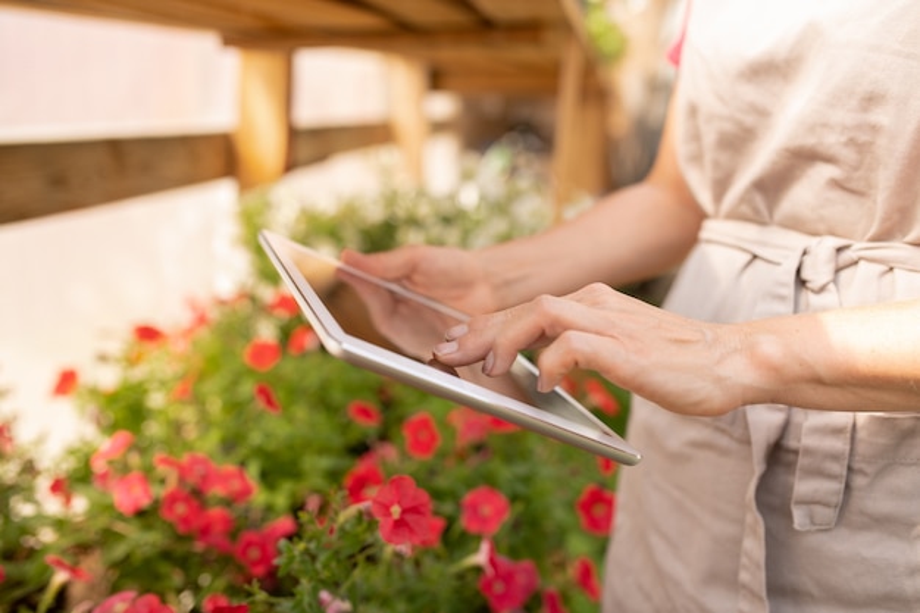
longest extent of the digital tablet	24.5 cm
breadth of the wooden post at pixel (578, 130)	9.4 cm
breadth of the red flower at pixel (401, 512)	4.4 cm
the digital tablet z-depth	75.9 cm
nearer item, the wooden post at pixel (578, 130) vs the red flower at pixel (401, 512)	the red flower
